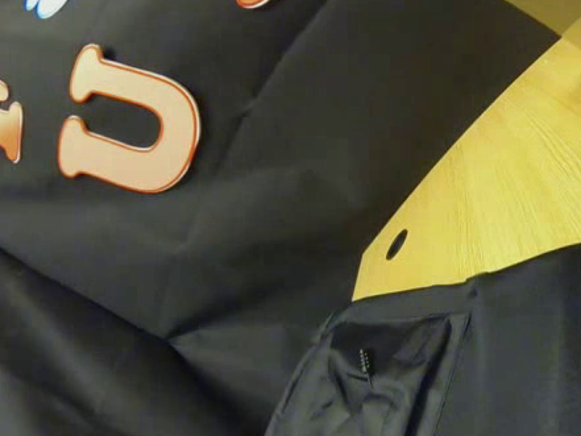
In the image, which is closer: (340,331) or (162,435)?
(340,331)

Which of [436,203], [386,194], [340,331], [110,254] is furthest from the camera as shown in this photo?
[110,254]

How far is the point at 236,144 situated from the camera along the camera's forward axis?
0.730 metres

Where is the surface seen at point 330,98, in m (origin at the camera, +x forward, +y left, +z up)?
(0.654, -0.047, 0.217)

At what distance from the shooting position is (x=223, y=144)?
73.5 centimetres

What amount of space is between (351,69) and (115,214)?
572 mm

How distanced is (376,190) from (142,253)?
52.6 cm

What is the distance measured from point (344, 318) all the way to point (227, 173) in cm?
44.3

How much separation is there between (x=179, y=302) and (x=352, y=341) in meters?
0.687

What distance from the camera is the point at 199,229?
0.845 metres

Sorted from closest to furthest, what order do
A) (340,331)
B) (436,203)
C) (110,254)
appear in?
(340,331)
(436,203)
(110,254)

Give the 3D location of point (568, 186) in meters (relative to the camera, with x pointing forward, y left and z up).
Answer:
(0.285, -0.214, 0.040)

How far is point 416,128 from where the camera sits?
2.173 feet

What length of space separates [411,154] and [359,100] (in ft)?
0.462

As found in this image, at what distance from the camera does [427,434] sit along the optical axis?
0.713 feet

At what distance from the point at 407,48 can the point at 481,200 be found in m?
0.320

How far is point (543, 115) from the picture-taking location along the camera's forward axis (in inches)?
16.38

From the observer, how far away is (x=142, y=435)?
774 mm

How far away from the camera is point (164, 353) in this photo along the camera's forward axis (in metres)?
0.980

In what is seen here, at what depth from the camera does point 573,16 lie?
0.186m

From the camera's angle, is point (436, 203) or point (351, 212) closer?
point (436, 203)

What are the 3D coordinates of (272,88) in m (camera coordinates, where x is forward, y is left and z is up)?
(0.659, 0.045, 0.235)

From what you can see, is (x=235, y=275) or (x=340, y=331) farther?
(x=235, y=275)
